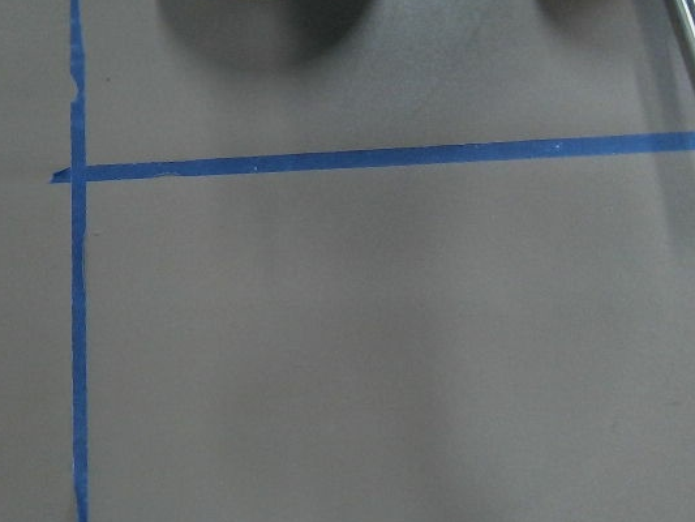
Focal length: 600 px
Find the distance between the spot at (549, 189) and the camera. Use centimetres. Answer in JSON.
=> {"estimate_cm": 33.5}
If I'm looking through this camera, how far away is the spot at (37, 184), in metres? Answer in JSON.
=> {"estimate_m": 0.372}
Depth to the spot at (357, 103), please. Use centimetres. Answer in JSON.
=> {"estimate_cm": 34.9}
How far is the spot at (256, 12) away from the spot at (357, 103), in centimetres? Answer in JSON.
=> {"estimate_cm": 8.3}
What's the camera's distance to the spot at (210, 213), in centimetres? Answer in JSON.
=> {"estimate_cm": 35.8}
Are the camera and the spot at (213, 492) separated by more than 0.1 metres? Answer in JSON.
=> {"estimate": true}
